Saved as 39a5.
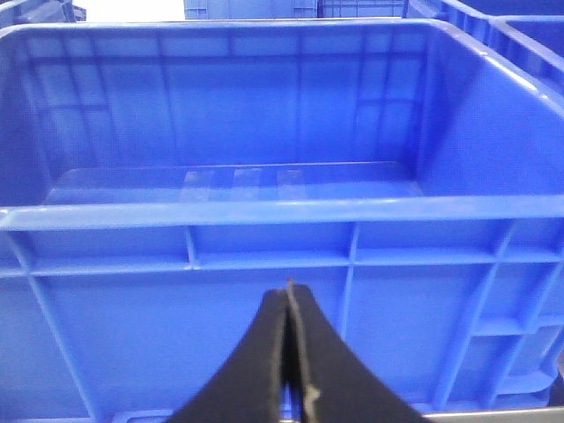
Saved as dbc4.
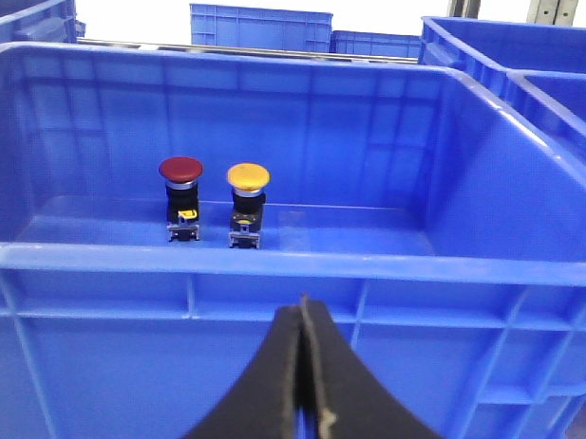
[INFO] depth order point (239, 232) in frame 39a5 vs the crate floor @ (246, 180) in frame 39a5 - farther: crate floor @ (246, 180) in frame 39a5
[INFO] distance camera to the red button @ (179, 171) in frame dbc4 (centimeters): 40.6
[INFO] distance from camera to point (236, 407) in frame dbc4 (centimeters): 7.3
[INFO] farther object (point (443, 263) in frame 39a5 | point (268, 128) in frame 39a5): point (268, 128) in frame 39a5
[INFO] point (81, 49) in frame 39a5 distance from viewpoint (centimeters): 41.0
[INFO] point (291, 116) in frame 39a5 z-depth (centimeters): 45.9
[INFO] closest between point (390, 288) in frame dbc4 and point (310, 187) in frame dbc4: point (390, 288) in frame dbc4
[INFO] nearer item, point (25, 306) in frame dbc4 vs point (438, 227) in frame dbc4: point (25, 306) in frame dbc4
